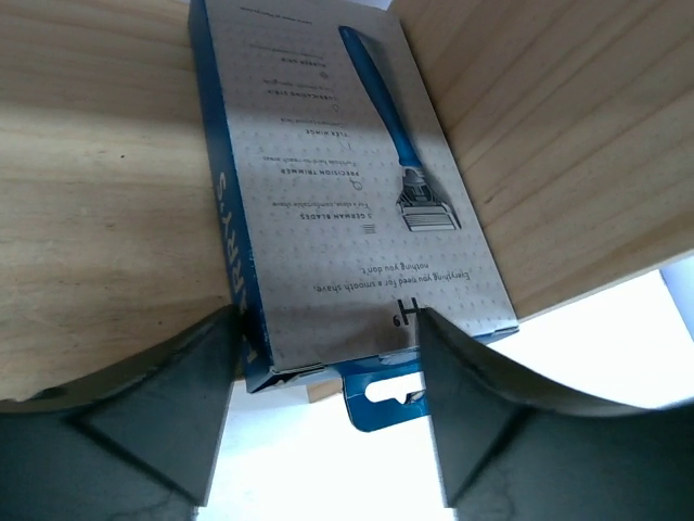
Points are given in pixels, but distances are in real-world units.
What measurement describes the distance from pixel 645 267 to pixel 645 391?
58.7cm

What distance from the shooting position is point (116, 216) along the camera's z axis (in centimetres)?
16.1

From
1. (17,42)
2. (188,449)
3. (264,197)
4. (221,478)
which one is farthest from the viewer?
(221,478)

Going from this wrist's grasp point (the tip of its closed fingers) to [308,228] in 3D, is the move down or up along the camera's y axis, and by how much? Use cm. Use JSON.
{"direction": "up", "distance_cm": 3.0}

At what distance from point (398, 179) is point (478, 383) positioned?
0.115 metres

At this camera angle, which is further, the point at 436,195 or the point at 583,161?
the point at 436,195

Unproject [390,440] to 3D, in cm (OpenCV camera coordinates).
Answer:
(4.4, 16.5, 40.2)

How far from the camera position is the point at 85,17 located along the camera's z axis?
18.9cm

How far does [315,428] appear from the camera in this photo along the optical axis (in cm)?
37.6

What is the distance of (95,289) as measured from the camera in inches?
5.80

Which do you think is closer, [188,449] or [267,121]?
[188,449]

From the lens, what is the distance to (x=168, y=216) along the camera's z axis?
170 mm

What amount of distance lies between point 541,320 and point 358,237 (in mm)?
485

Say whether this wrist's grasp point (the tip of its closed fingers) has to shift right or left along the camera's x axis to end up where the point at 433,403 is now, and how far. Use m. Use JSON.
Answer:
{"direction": "right", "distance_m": 0.032}

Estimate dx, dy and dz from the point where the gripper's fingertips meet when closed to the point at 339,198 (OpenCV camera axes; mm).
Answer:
(3, -43, 16)

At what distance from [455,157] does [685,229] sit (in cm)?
10.5

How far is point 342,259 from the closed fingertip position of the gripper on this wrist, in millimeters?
20

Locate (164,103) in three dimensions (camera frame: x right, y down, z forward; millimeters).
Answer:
(-81, -73, 191)

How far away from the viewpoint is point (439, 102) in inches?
8.71

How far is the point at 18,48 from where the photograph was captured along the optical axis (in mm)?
170

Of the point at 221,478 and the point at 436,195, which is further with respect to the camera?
the point at 221,478

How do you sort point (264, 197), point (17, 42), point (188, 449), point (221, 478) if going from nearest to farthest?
point (188, 449), point (264, 197), point (17, 42), point (221, 478)

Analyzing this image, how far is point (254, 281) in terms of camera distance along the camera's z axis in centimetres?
13.7

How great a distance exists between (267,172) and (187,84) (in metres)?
0.082

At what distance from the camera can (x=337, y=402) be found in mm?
395

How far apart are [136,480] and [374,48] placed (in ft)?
0.699

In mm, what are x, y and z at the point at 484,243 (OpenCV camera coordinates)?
(62, -10, 191)
